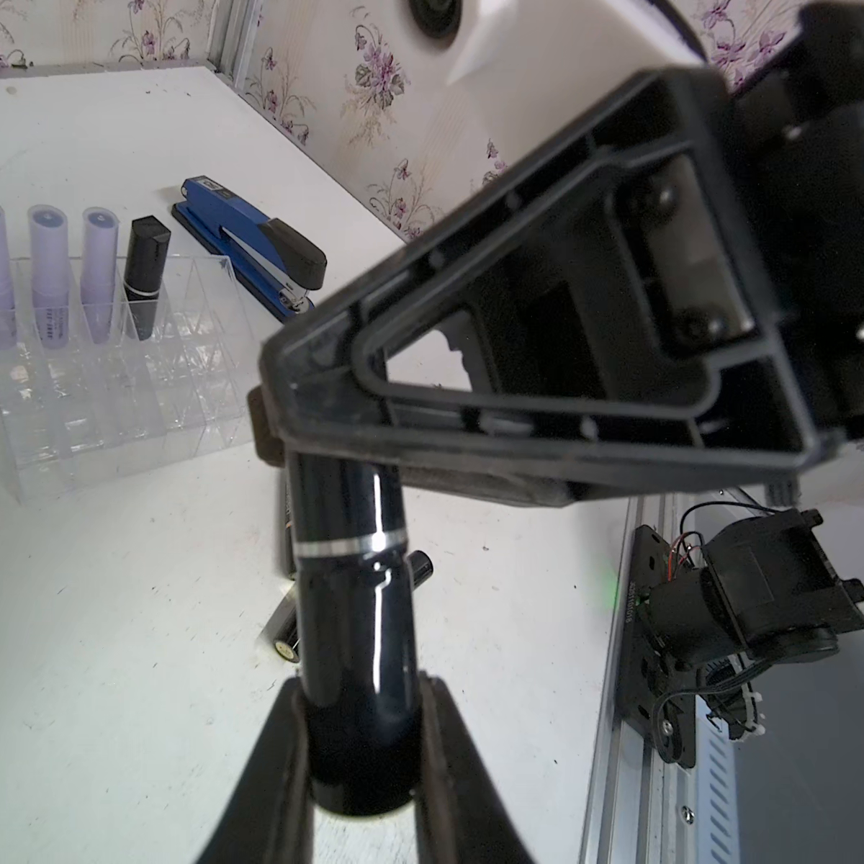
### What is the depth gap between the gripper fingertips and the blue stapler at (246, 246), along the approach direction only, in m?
0.383 m

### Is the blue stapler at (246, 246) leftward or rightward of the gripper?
left

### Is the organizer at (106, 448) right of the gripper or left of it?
left

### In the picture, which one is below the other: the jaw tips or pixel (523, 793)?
pixel (523, 793)

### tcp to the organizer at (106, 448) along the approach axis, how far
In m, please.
0.196 m

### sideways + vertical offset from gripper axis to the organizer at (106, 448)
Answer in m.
0.160 m to the left; 0.057 m down

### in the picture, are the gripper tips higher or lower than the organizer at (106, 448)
lower

